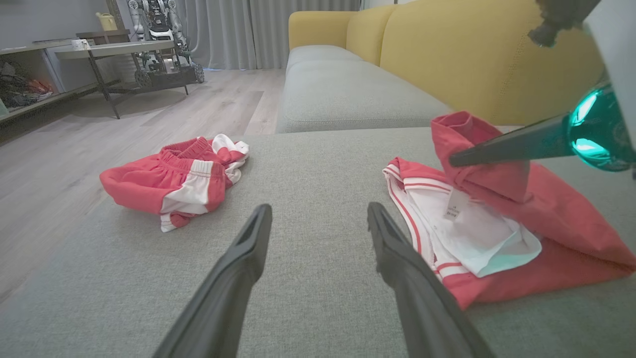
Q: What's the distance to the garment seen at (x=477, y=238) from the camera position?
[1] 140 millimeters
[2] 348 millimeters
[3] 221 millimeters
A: 3
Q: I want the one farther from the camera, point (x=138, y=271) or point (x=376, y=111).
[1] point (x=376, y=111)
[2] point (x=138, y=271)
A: 1
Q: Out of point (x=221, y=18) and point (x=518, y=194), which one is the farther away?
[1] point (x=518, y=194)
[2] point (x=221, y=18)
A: 2
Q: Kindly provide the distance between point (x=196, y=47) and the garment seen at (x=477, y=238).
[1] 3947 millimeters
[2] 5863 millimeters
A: 1
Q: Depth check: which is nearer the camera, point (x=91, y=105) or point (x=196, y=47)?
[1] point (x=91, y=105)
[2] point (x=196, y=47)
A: 1
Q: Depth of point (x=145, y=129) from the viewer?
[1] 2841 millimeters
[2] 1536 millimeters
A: 2
